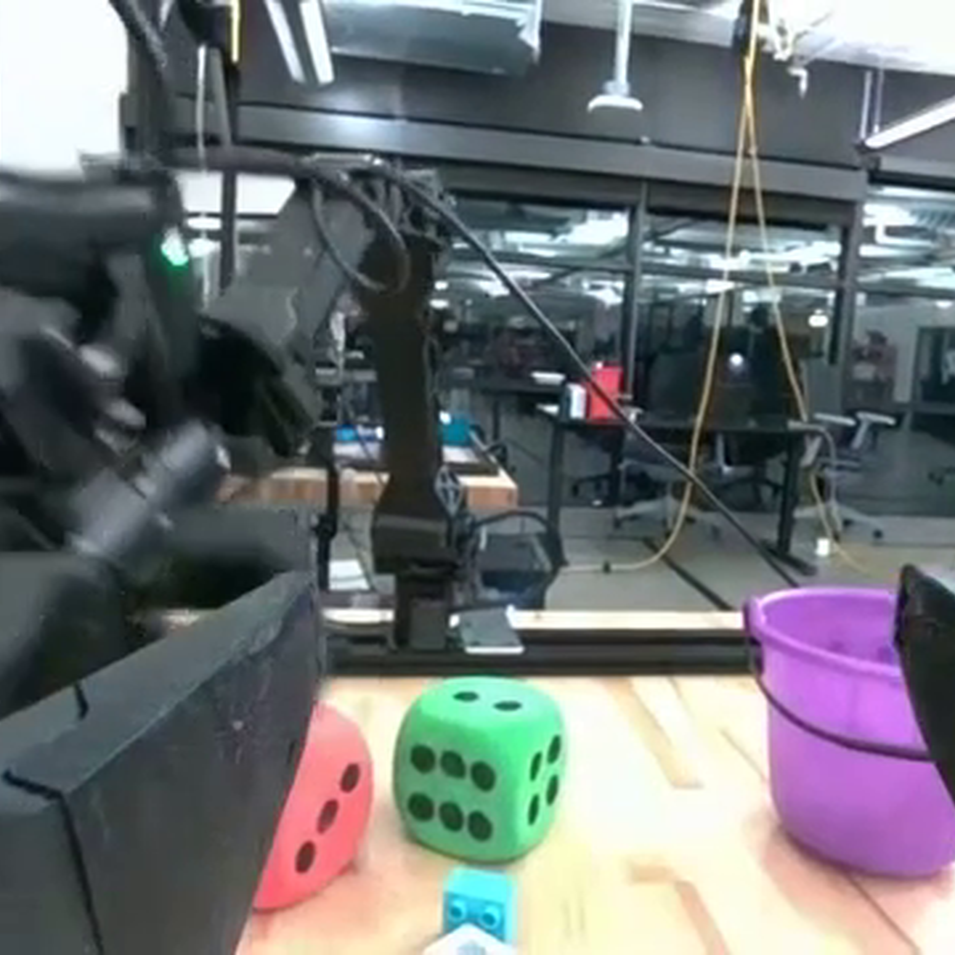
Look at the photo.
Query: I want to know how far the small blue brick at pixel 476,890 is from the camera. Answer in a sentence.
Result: The estimated depth of the small blue brick at pixel 476,890 from the camera is 0.399 m.
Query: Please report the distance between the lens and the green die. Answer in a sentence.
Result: The green die appears at a camera distance of 0.465 m.
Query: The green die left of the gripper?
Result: Yes.
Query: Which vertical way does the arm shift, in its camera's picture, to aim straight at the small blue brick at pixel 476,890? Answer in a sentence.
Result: From the wrist cam's viewpoint, getting the tool on the small blue brick at pixel 476,890 means going down.
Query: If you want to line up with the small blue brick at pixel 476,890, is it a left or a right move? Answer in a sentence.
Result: To line up with the small blue brick at pixel 476,890, the gripper must shift left.
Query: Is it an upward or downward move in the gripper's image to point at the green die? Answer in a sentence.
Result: In my own camera frame, to point at the green die I have to go down.
